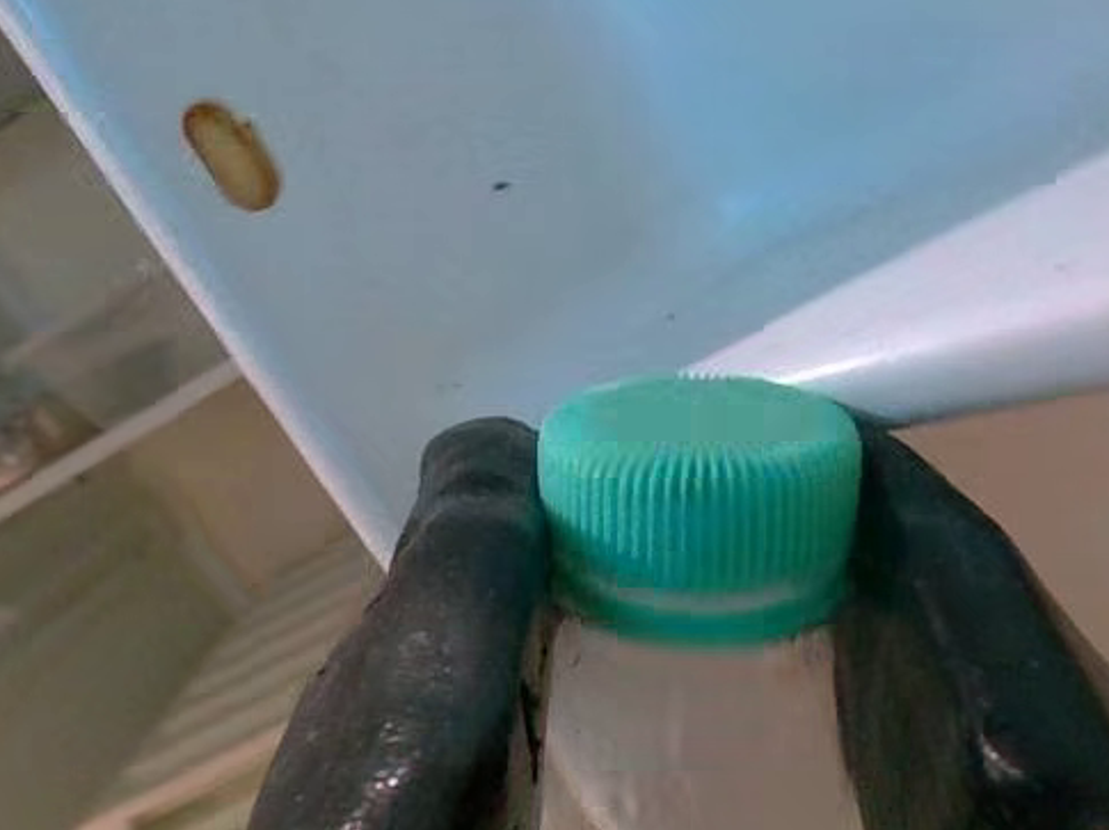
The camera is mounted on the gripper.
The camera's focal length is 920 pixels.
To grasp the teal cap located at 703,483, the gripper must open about 27 millimeters.
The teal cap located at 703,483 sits 73 millimeters from the camera.
